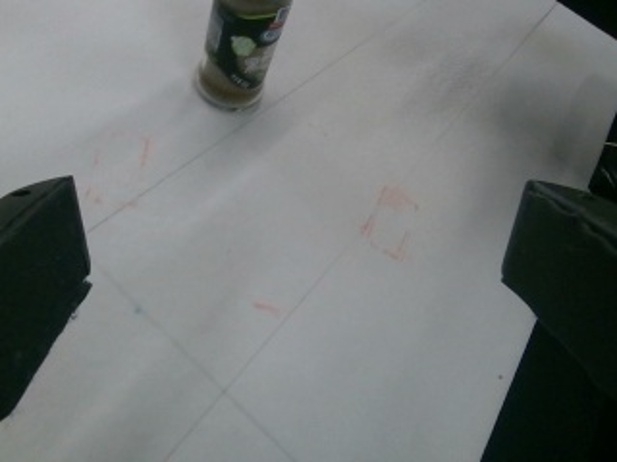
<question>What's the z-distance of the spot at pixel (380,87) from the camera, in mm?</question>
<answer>307 mm</answer>
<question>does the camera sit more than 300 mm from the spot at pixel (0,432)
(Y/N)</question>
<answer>N</answer>
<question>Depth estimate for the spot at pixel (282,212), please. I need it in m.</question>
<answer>0.223 m</answer>
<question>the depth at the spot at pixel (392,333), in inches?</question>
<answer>8.3 in</answer>
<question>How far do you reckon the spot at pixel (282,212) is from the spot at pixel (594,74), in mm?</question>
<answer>395 mm</answer>
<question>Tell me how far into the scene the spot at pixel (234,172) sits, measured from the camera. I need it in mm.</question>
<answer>224 mm</answer>
